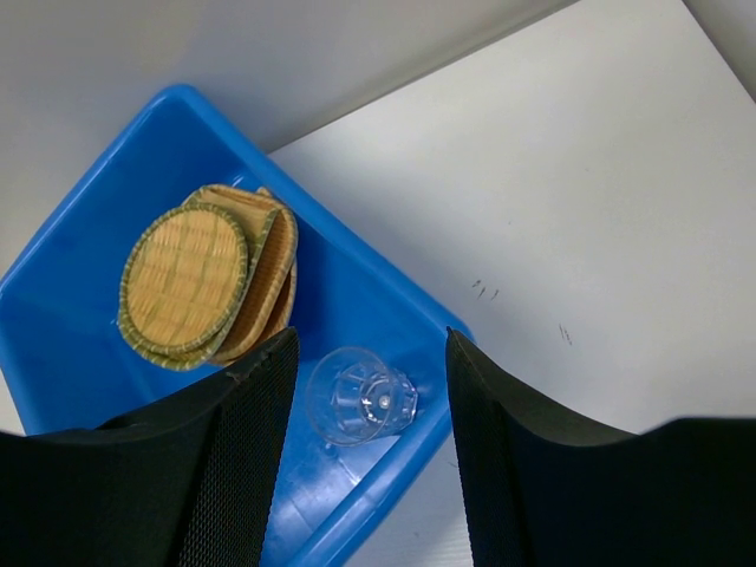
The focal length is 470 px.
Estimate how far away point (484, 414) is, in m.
0.089
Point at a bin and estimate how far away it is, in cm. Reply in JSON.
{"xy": [71, 354], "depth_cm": 56.8}
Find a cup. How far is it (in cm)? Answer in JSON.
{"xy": [358, 396], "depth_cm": 43.4}
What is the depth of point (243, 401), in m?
0.096
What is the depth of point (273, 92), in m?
0.580
